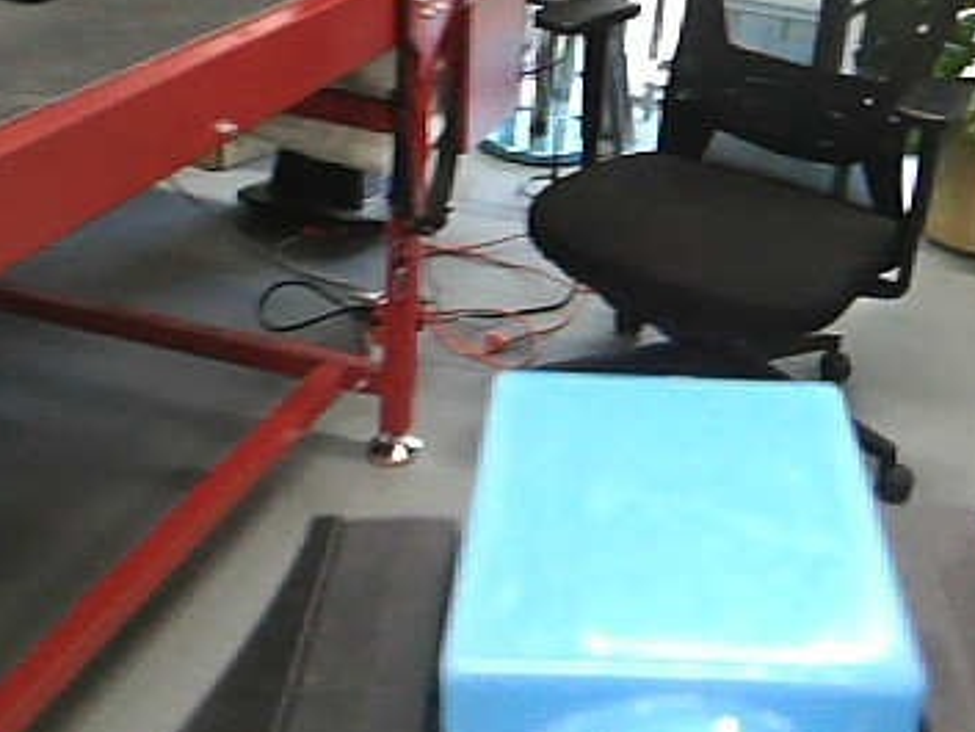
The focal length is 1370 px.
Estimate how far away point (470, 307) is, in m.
2.50
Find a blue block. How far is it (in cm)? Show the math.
Position in the image: (686, 680)
Edges: (443, 661), (918, 661)
Apparent size = 918 - 443 = 475 px
Real size ≈ 2.9 cm
Depth = focal length × real size / apparent size = 1370 × 2.9 / 475 = 8.4 cm
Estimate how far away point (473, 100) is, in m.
2.01
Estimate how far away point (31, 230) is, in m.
1.12
